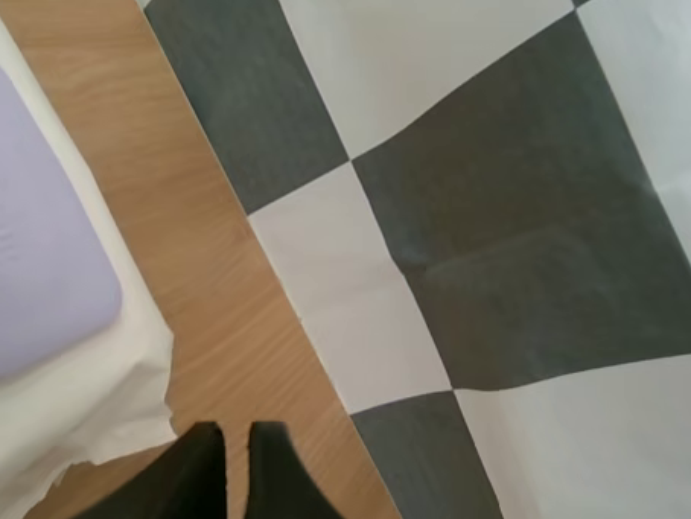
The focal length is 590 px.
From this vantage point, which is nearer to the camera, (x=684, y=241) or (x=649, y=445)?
(x=684, y=241)

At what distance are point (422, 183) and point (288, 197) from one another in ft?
0.314

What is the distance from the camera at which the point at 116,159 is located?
32.9 centimetres

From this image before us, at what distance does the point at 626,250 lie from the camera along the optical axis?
26.8cm

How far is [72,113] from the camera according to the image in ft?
1.032

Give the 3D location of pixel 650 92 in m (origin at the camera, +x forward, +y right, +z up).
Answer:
(0.243, 0.121, 0.066)

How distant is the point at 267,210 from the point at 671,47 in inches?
9.58

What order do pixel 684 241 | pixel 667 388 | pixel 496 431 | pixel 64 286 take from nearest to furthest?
pixel 64 286, pixel 684 241, pixel 667 388, pixel 496 431

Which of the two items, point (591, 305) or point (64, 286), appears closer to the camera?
point (64, 286)

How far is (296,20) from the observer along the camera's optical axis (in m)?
0.355

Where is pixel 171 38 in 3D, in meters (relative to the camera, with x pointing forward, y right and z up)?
(0.387, -0.115, 0.146)

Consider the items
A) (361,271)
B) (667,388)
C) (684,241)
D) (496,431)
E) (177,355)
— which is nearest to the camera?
(684,241)

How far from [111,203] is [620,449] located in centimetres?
29.8

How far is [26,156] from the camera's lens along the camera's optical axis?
0.655ft

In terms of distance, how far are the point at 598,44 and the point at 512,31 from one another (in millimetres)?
39

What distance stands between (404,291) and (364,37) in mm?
149

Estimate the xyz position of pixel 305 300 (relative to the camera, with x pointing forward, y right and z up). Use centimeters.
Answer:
(40.1, -2.8, -2.8)

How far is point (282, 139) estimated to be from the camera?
0.378 metres

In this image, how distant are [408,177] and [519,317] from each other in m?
0.099

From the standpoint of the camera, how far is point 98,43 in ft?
1.139

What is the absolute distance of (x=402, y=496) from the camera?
0.415 m

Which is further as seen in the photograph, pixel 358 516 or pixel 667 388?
pixel 358 516

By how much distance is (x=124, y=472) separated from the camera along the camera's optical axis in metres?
0.268
